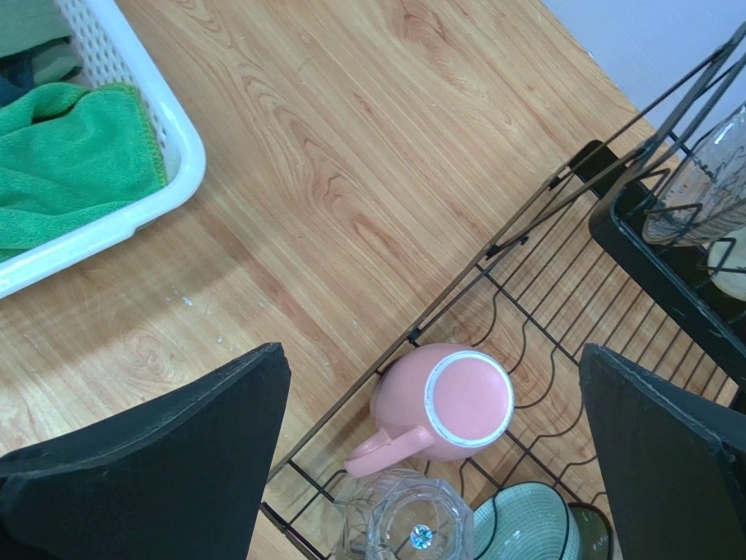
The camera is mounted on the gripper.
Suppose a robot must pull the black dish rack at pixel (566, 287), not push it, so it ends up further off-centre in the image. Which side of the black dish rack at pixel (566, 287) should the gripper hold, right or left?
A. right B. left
A. right
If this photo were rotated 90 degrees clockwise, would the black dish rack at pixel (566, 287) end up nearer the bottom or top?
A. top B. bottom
B. bottom
